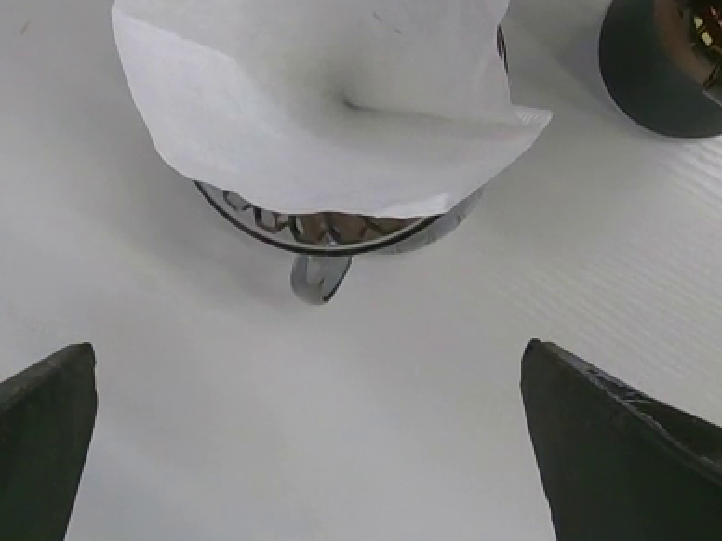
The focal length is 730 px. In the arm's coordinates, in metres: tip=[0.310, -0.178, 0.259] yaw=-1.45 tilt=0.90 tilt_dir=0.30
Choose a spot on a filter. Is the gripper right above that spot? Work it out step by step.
Filter: pixel (320, 51)
Where the gripper would land: (411, 300)
Error right in the image ~ -0.020 m
Error up in the image ~ 0.097 m
Image right, in the arm's axes = (cos(yaw), sin(yaw)) = (cos(-1.45), sin(-1.45)) = (0.121, -0.993)
Image up, in the arm's axes = (-sin(yaw), cos(yaw)) = (0.993, 0.121)
Move = error right * image right + error up * image up = -0.020 * (0.121, -0.993) + 0.097 * (0.993, 0.121) = (0.094, 0.032) m
Goal = tip + move = (0.310, -0.178) + (0.094, 0.032) = (0.404, -0.146) m
Distance to move = sqrt(0.094**2 + 0.032**2) = 0.099 m
Lined up (within 0.02 m)? 0.099 >= 0.02, so no
